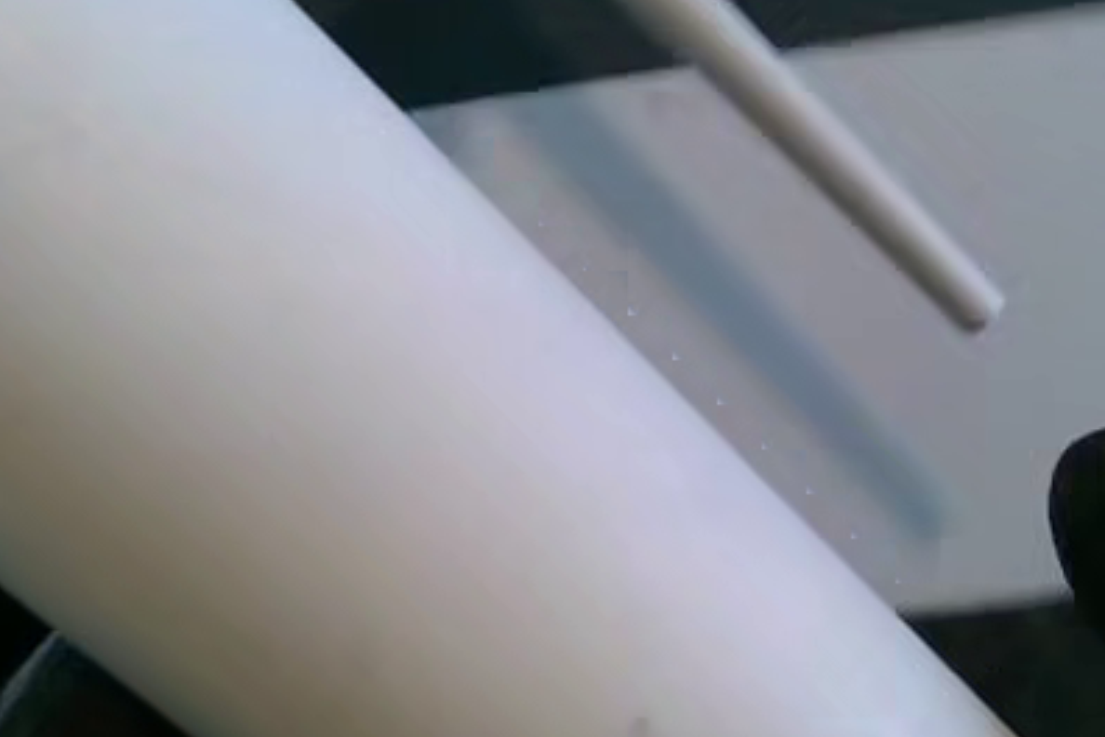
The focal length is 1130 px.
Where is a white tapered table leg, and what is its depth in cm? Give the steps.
Position in the image: (297, 462)
Edge pixels: (188, 730), (603, 321)
Size in the image = √((603 - 188)² + (730 - 321)²) = 583 px
Actual size ≈ 3.1 cm
Distance = focal length × actual size / size in the image = 1130 × 3.1 / 583 = 6.0 cm
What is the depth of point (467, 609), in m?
0.056
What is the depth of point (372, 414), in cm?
5.6
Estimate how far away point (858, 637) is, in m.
0.064
